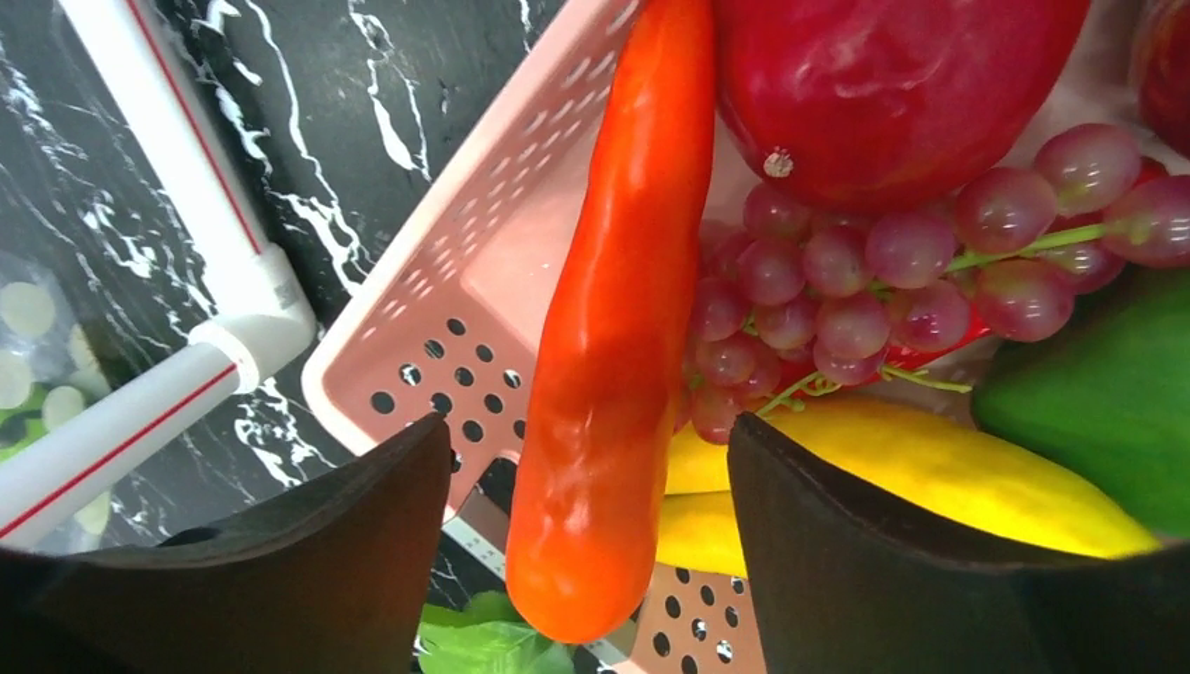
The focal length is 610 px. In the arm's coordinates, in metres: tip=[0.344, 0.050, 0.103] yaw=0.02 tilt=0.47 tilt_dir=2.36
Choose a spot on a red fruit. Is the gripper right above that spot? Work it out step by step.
Red fruit: at (881, 94)
Where the gripper would land: (588, 421)
Gap right in the image: about 0.052 m
Gap up in the image: about 0.075 m
Image right, in the arm's axes = (cos(yaw), sin(yaw)) = (cos(0.02), sin(0.02)) = (1.000, 0.020)
Image up, in the arm's axes = (-sin(yaw), cos(yaw)) = (-0.020, 1.000)
Move = gap right * image right + gap up * image up = 0.052 * (1.000, 0.020) + 0.075 * (-0.020, 1.000) = (0.050, 0.076) m
Goal = tip + move = (0.344, 0.050) + (0.050, 0.076) = (0.394, 0.126) m
Length of the move = sqrt(0.050^2 + 0.076^2) = 0.091 m
Lined up (within 0.02 m)? 0.091 >= 0.02, so no
